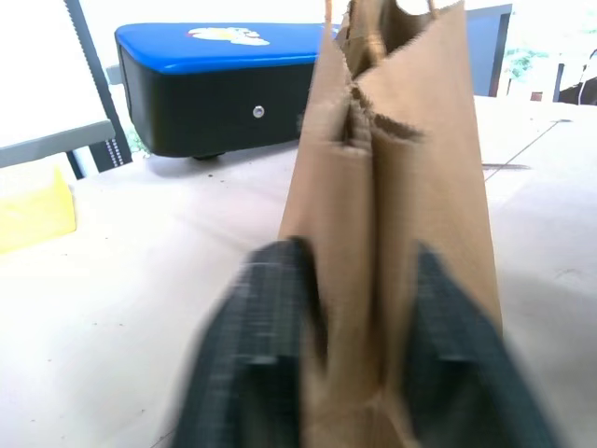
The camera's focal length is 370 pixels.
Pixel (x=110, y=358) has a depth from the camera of 0.200 m.
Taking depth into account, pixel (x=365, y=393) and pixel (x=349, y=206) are 0.044 m apart.
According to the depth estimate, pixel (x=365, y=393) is 0.080 m from the camera.
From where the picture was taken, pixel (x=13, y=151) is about 0.439 m away.
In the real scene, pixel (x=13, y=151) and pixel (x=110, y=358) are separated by 0.378 m, point to point.
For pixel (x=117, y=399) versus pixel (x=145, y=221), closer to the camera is pixel (x=117, y=399).
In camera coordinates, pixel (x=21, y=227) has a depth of 0.299 m.
